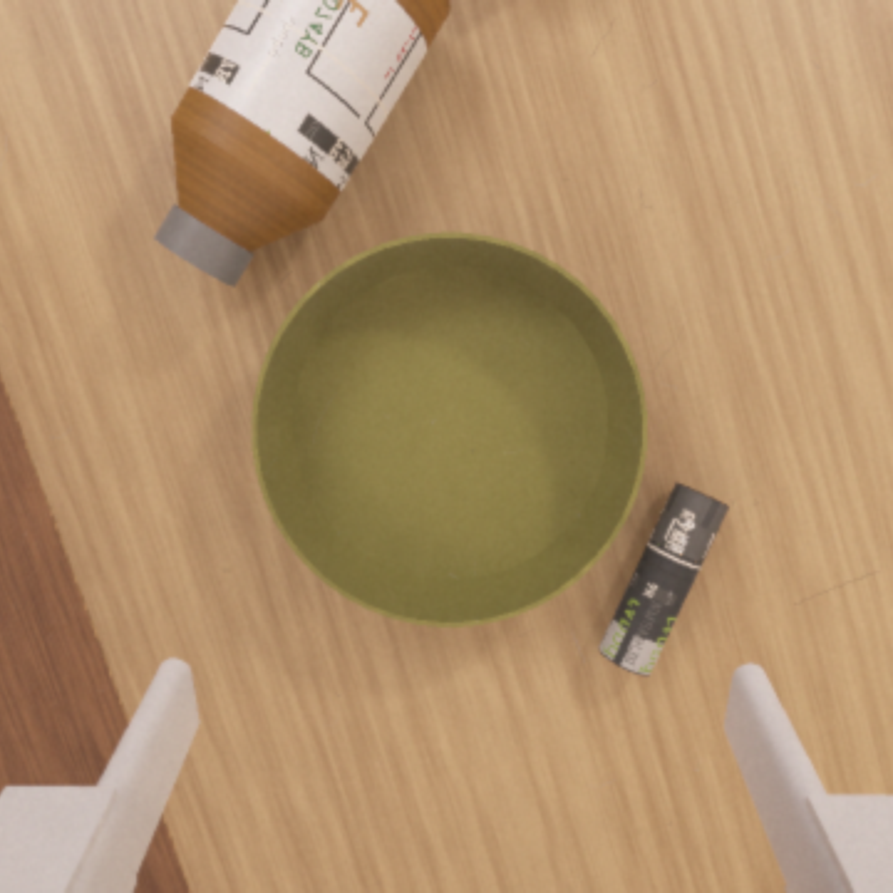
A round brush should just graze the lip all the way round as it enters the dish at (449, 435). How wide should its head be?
5.1 inches
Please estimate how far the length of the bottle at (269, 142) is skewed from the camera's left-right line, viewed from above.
57 deg
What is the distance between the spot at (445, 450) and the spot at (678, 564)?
3.7 inches
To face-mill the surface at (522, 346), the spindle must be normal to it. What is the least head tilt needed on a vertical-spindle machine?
0 deg
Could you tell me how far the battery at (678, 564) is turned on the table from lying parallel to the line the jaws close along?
67 deg
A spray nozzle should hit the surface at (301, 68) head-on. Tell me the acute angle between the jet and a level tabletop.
76 deg
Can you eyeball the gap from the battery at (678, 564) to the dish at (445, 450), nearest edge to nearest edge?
0.8 inches
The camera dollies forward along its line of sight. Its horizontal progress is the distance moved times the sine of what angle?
6 deg
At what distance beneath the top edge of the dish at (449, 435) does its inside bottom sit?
1.4 inches
